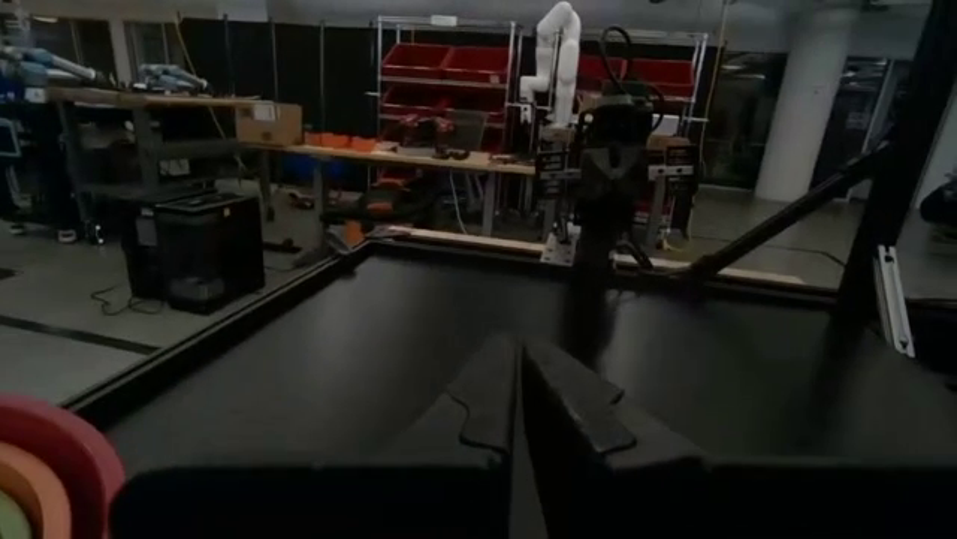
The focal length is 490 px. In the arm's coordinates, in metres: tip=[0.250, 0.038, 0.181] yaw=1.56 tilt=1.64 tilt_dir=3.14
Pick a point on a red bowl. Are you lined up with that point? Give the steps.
Red bowl: at (41, 427)
Going straight down, the gripper lands: below the picture
Gap right in the picture ≈ -0.201 m
Gap up in the picture ≈ 0.088 m
Picture right, in the arm's axes = (cos(yaw), sin(yaw)) = (cos(1.56), sin(1.56)) = (0.011, 1.000)
Picture up, in the arm's axes = (-sin(yaw), cos(yaw)) = (-1.000, 0.011)
Move = gap right · picture right + gap up · picture up = -0.201 · (0.011, 1.000) + 0.088 · (-1.000, 0.011) = (-0.090, -0.200) m
Target = tip + move = (0.250, 0.038) + (-0.090, -0.200) = (0.160, -0.162) m
Length of the move = √((-0.090)² + (-0.200)²) = 0.219 m
Lined up (within 0.02 m)? 0.219 ≥ 0.02, so no
